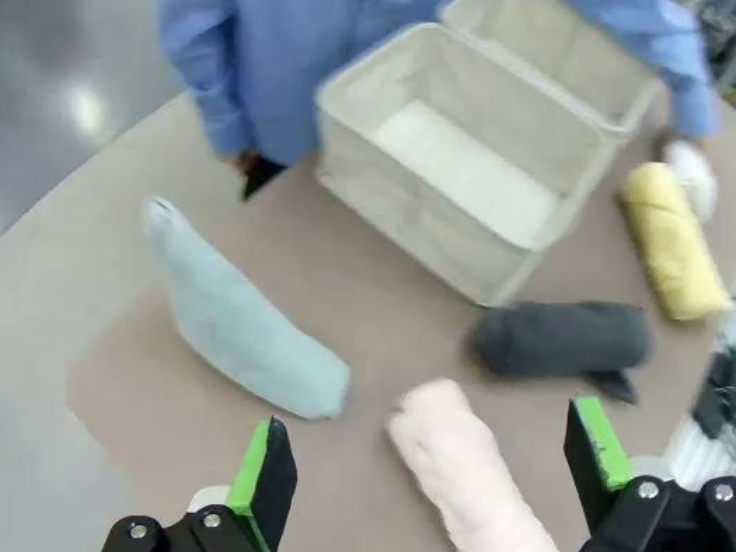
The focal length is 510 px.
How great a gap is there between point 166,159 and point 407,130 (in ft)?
4.198

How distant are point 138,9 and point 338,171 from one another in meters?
2.167

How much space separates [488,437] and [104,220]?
1518mm

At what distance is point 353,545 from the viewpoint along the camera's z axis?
46.0 centimetres

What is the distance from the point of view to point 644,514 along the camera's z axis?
0.261 feet

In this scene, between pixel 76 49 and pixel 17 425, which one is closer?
pixel 17 425

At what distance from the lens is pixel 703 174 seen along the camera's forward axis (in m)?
0.617

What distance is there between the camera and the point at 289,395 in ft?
1.559

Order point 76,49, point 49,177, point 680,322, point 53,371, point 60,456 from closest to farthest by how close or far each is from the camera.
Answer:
point 680,322 → point 60,456 → point 53,371 → point 49,177 → point 76,49

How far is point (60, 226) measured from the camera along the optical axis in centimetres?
151.8

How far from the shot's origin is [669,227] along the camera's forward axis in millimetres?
582

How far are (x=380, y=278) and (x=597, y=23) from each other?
19.07 inches

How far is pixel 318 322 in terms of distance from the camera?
55.4 centimetres

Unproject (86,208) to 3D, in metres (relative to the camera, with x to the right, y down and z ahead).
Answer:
(-0.972, -0.233, 1.557)

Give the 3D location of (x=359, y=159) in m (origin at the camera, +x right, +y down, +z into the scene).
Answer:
(-0.009, -0.125, 0.534)

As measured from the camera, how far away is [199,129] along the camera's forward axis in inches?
68.76

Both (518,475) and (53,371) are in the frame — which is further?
(53,371)

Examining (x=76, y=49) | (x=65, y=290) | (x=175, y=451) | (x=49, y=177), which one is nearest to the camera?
(x=175, y=451)

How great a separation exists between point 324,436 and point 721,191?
75.1 centimetres

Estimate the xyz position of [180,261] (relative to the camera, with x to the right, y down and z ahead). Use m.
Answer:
(-0.144, -0.011, 0.372)

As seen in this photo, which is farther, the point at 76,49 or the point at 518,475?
the point at 76,49

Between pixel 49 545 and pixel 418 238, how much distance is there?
1.387 meters

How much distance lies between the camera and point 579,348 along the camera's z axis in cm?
49.9
